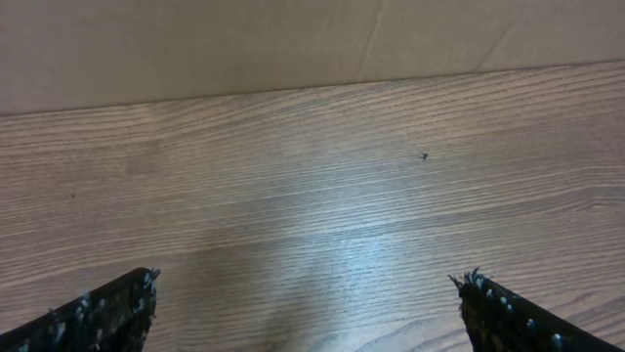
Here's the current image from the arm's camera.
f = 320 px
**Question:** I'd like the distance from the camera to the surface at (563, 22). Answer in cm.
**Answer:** Roughly 31.8 cm

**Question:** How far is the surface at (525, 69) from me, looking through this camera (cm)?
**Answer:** Roughly 38.6 cm

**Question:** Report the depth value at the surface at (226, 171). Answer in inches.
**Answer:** Roughly 12.9 in

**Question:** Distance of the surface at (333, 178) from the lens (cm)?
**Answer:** Roughly 33.2 cm

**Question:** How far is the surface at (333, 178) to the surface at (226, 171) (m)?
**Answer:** Roughly 0.112 m

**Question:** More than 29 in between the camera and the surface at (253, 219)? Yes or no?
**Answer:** No

